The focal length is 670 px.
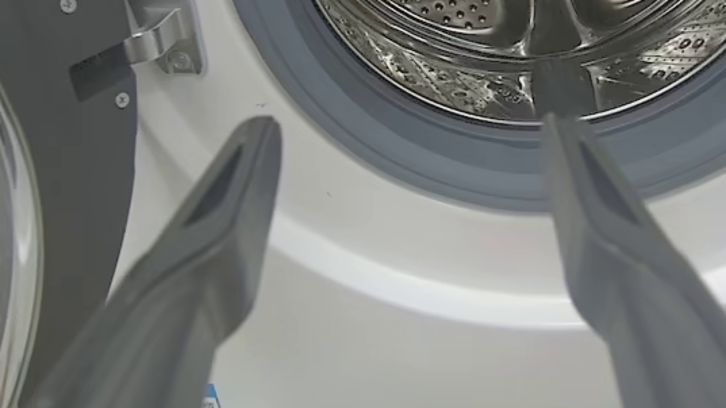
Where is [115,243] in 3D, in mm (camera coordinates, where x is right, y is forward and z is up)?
(-129, 369, -20)

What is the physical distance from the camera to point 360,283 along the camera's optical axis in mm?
458

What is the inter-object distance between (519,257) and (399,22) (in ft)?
1.33

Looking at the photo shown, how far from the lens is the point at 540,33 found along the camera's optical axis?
0.73 m

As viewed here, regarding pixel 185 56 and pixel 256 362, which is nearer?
pixel 185 56

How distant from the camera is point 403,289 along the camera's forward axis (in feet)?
1.52

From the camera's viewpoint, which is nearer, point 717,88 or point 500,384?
point 717,88

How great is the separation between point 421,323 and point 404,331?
0.01 meters

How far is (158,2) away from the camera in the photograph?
1.175ft

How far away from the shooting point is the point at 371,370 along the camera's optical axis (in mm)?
512

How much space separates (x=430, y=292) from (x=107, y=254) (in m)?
0.20

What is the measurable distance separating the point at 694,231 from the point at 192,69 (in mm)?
317

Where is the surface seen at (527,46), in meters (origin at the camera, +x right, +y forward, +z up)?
(0.190, 0.745, 0.181)

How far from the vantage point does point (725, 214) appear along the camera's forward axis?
390 mm

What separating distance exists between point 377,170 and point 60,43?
0.19 m

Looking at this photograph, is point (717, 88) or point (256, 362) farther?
point (256, 362)

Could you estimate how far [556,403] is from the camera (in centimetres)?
50.2

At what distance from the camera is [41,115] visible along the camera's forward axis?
0.995 feet

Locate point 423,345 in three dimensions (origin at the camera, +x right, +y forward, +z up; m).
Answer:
(0.043, 0.483, -0.097)

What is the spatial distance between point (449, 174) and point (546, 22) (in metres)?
0.40

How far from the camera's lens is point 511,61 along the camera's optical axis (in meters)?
0.75
